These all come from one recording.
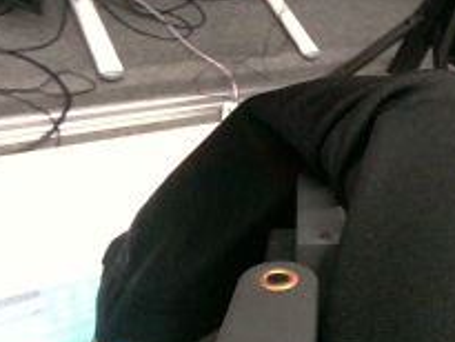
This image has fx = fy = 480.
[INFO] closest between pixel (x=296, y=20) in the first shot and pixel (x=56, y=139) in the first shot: pixel (x=56, y=139) in the first shot
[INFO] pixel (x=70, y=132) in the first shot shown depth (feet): 4.6
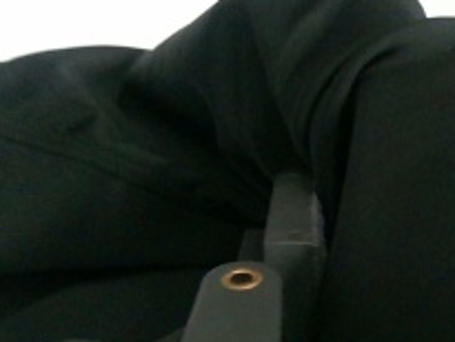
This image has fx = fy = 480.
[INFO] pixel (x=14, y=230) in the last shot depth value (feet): 0.6
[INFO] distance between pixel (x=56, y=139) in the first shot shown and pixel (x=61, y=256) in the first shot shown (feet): 3.2
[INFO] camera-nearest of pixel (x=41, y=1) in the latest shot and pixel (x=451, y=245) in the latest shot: pixel (x=451, y=245) in the latest shot
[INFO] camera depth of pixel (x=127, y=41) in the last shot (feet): 0.8
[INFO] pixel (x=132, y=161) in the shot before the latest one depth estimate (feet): 1.9
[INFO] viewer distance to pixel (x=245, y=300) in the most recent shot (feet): 0.2
